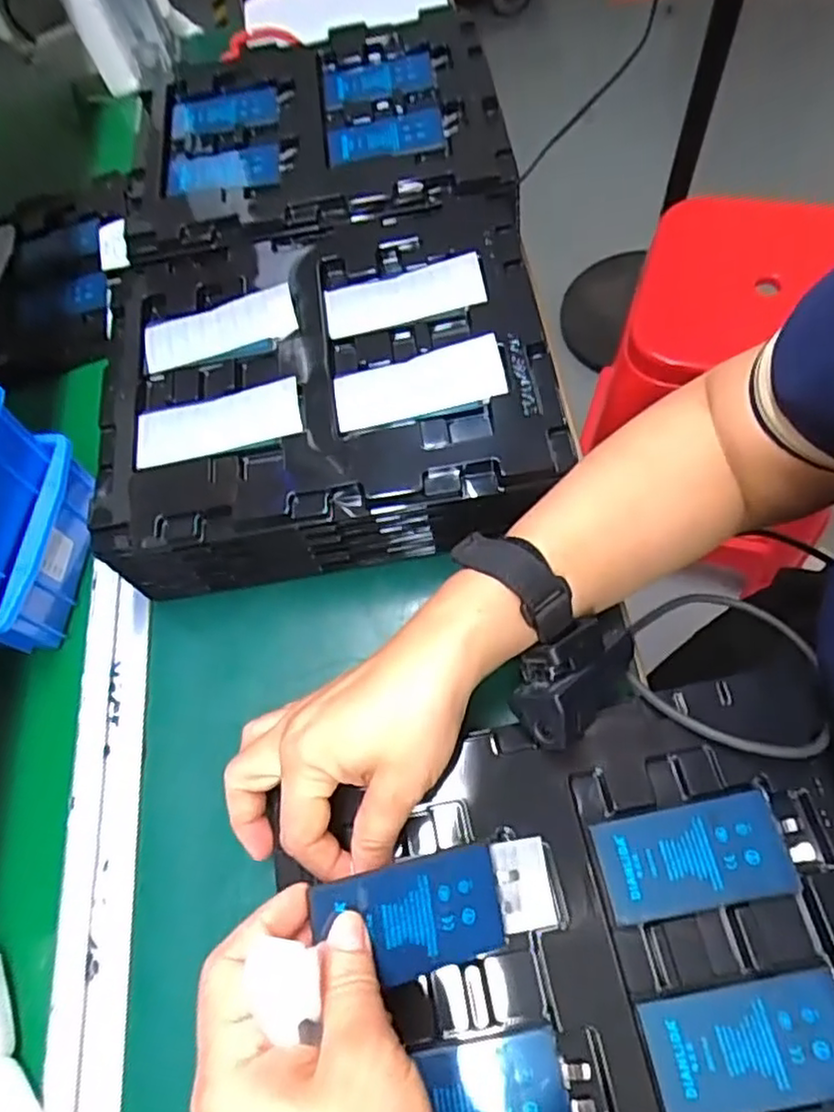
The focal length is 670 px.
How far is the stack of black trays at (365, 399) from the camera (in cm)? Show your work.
Edge pixels: (93, 504), (564, 408)
True size: about 31.8 cm
Apparent size = sqrt((564 - 93)^2 + (504 - 408)^2) = 481 px
Depth = focal length * true size / apparent size = 670 * 31.8 / 481 = 44.3 cm
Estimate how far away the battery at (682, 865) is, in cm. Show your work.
Edge pixels: (602, 879), (783, 839)
True size: about 8.5 cm
Apparent size = sqrt((783 - 602)^2 + (879 - 839)^2) = 185 px
Depth = focal length * true size / apparent size = 670 * 8.5 / 185 = 30.8 cm
